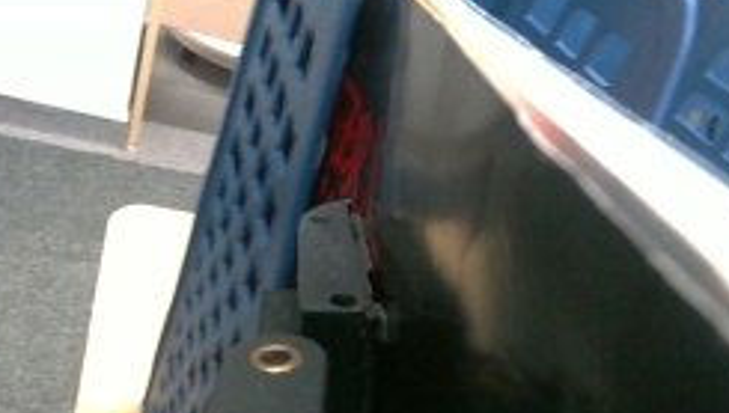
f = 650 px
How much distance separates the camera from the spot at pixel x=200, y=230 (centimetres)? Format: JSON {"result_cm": 24.5}
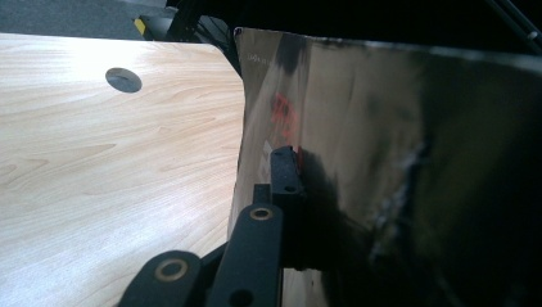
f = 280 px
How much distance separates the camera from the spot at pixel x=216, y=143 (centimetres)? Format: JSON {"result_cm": 45.7}
